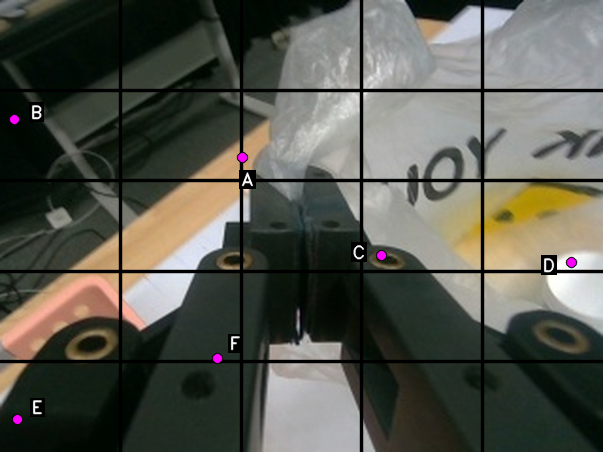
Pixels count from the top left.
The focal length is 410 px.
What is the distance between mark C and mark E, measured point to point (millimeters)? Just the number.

65

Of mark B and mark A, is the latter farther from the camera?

no

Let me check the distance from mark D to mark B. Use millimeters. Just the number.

1566

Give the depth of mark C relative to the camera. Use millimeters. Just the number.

84

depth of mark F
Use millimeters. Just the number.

55

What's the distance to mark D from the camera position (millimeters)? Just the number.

258

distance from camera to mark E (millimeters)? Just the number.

45

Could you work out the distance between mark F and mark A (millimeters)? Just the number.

421

